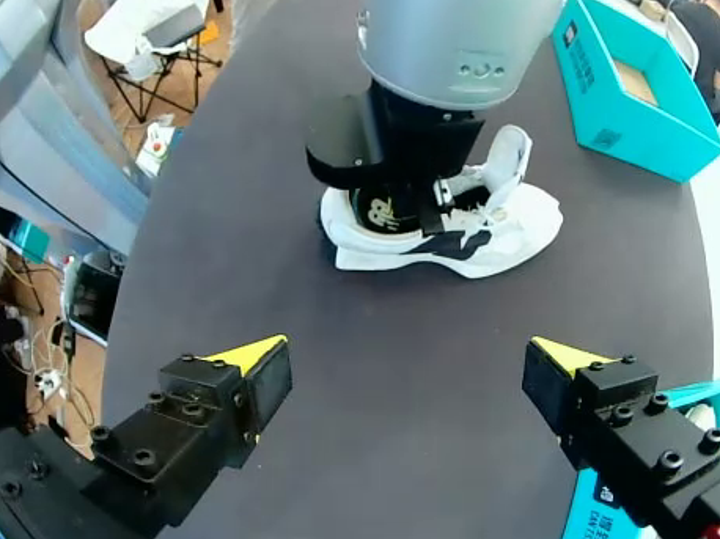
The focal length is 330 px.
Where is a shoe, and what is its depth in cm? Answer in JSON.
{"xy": [486, 238], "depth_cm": 34.7}
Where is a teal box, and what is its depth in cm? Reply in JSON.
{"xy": [672, 139], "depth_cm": 42.5}
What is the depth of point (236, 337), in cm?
32.6
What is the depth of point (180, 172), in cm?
39.5
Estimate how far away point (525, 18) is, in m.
0.105
